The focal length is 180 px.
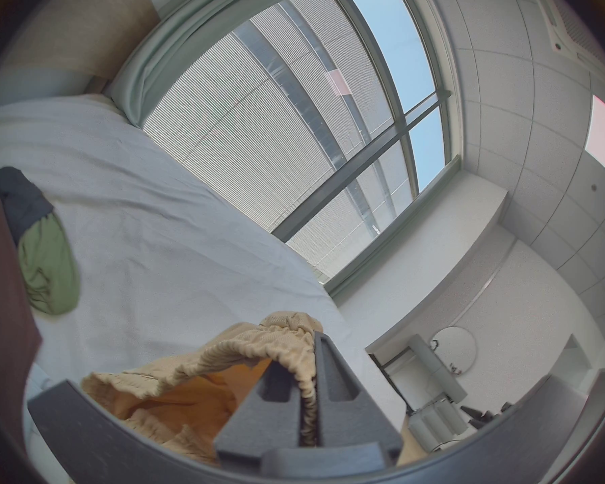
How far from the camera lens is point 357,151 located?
1.459 meters

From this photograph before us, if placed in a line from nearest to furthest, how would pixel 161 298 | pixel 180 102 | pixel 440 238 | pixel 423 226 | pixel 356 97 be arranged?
pixel 161 298
pixel 180 102
pixel 356 97
pixel 440 238
pixel 423 226

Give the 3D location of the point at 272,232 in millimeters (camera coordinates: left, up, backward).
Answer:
(265, 85, -1562)

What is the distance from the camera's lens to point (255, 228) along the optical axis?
1135 mm

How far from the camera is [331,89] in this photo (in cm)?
103.0

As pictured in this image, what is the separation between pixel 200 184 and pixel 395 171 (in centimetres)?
183.9

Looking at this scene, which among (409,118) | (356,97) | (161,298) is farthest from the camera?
(409,118)

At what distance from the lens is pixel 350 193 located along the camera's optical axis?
62.48 inches

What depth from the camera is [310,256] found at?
1.828 meters

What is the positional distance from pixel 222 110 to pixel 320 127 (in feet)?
2.333

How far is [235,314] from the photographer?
41.3 centimetres

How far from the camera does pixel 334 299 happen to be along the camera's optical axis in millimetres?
2089

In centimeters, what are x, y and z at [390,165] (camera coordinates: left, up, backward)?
(-91.6, 79.9, -161.6)

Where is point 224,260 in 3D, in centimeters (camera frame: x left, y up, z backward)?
(26.3, -6.0, -56.1)

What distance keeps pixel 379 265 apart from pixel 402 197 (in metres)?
0.910

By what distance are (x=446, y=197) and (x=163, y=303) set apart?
2.825 m

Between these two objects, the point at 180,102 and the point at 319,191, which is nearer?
the point at 180,102

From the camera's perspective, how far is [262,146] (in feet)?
3.596

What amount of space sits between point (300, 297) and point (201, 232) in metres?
0.555

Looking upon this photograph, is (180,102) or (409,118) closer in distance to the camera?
(180,102)

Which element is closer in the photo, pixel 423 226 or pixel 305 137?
pixel 305 137

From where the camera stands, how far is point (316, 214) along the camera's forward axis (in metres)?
1.554

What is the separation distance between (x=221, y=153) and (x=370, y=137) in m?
1.297
